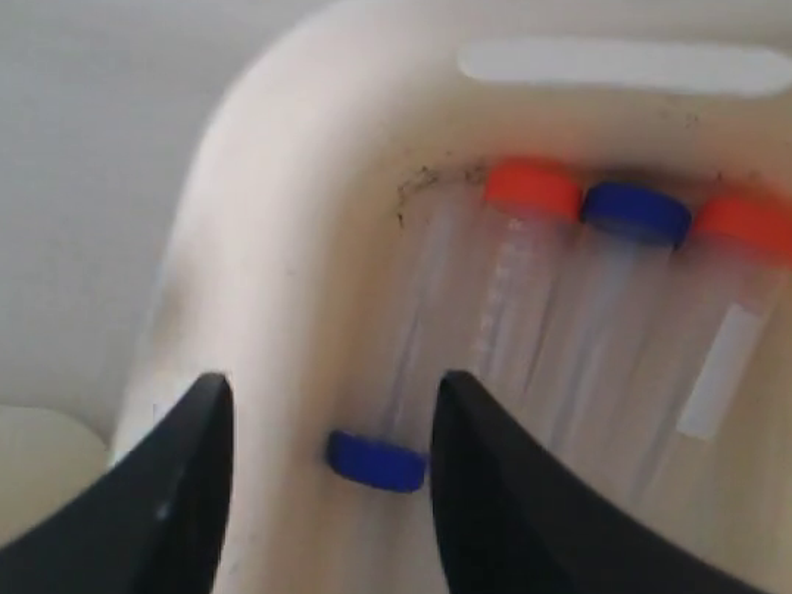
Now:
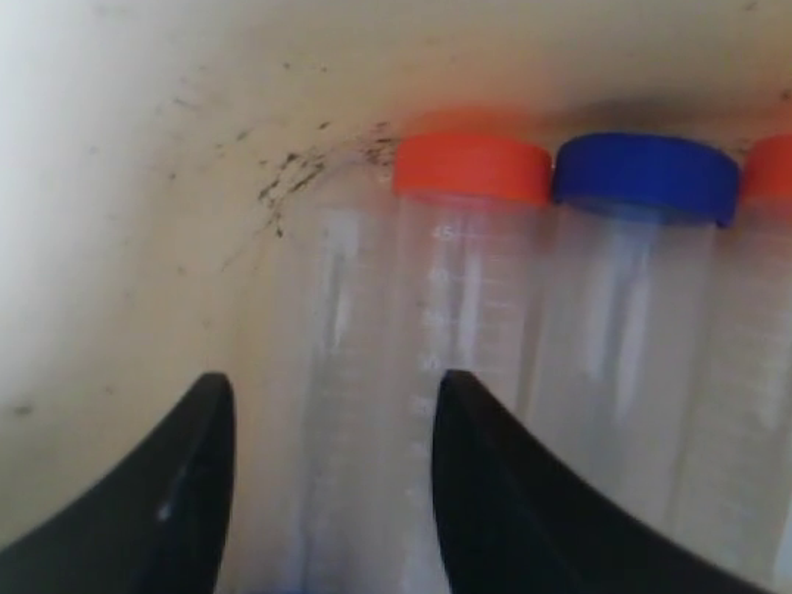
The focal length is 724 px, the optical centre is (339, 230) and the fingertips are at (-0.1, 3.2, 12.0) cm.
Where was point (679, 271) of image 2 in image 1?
[647, 273]
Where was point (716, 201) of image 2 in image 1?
[675, 233]
